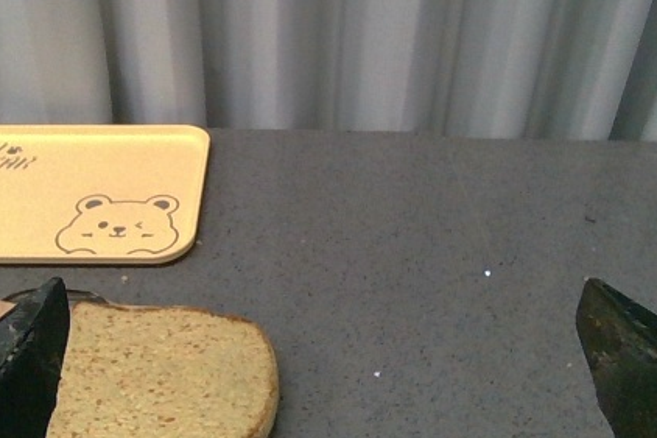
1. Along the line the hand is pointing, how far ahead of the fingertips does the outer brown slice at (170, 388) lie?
176 millimetres
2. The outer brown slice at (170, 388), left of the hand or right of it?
left
